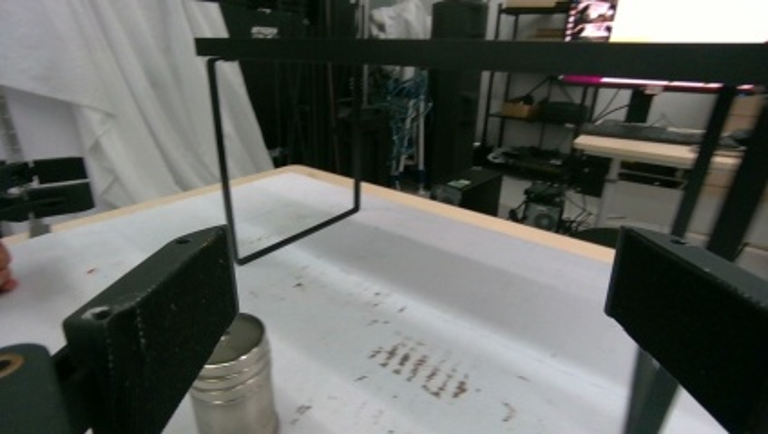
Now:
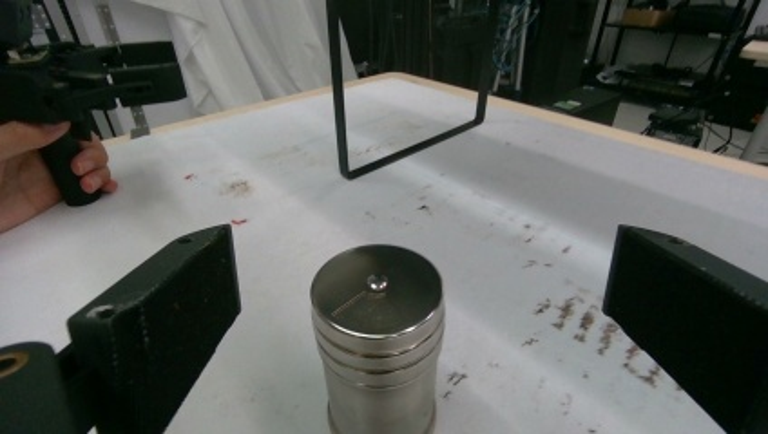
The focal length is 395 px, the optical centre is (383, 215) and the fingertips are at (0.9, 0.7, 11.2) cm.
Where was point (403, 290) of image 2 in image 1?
[239, 333]
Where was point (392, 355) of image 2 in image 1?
[233, 376]
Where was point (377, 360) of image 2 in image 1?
[223, 380]
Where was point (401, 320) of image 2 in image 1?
[238, 352]
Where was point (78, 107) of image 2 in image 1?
out of view
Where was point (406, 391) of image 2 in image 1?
[245, 403]
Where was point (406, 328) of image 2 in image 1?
[241, 356]
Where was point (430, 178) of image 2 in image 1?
[308, 260]
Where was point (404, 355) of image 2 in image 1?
[241, 375]
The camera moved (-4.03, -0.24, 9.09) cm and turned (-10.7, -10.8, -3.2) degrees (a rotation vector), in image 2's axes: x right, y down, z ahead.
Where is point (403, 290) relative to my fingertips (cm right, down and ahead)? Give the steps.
Same point in image 1: (239, 333)
Lens distortion: small
Corrected for the turn = (239, 333) rotated by (10.7, 10.8, 3.2) degrees = (319, 247)
Shift in x = 319 - 403 = -84 px
Pixels from centre = 319 - 383 = -64 px
Depth = (focal length * move right - pixels from centre * move ahead) / shift = (395 * (-4.03) - (-64) * 9.09) / (-84) = (-1591.85 - (-581.76)) / (-84) = -1010.09 / (-84) = 12.0 cm
Right of the camera = (x - centre x) * depth / focal length = (403 - 383) * 12.0 / 395 = 0.6 cm
Down from the camera = (y - centre y) * depth / focal length = (290 - 215) * 12.0 / 395 = 2.3 cm
From the fingertips = (right, down, depth) - fingertips = (0.6, 2.3, 12.0) - (0.9, 0.7, 11.2) = (-0.3, 1.6, 0.8) cm
Would closing now pinch that exact spot? maybe
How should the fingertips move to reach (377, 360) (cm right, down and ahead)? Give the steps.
Same point in image 1: (223, 380)
Lens distortion: small
Corrected for the turn = (223, 380) rotated by (10.7, 10.8, 3.2) degrees = (305, 286)
Shift in y = 286 - 360 = -74 px
Pixels from centre = 286 - 215 = 71 px
Depth = (focal length * move down - pixels from centre * move ahead) / shift = (395 * (-0.24) - 71 * 9.09) / (-74) = (-94.8 - 645.39) / (-74) = -740.19 / (-74) = 10.0 cm
Right of the camera = (x - centre x) * depth / focal length = (377 - 383) * 10.0 / 395 = -0.2 cm
Down from the camera = (y - centre y) * depth / focal length = (360 - 215) * 10.0 / 395 = 3.7 cm
From the fingertips = (right, down, depth) - fingertips = (-0.2, 3.7, 10.0) - (0.9, 0.7, 11.2) = (-1.1, 3.0, -1.2) cm
Would closing now pinch that exact spot? no
